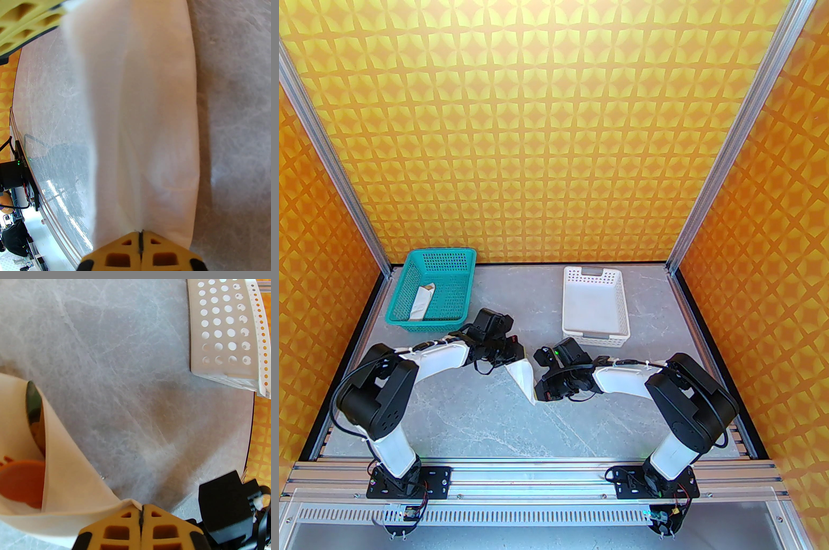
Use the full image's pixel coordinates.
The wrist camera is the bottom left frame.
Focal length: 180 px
Input: What's the depth to the knife at pixel x=33, y=403? No need to be exact.
Output: 8 cm
Input: Give me the difference in range between the spot at x=220, y=314 and the spot at x=80, y=289, the first being farther. No need to be exact.
Output: 5 cm
Input: the spot at x=150, y=307 further than 30 cm from cam
Output: No
Input: Assess if the spot at x=187, y=513 is at a larger distance from the camera than the spot at x=219, y=330.
Output: Yes
Input: Need depth of the spot at x=118, y=445 from the camera. No need to be exact.
Output: 14 cm
Input: distance camera the spot at x=182, y=381
No need to be exact.
Output: 18 cm
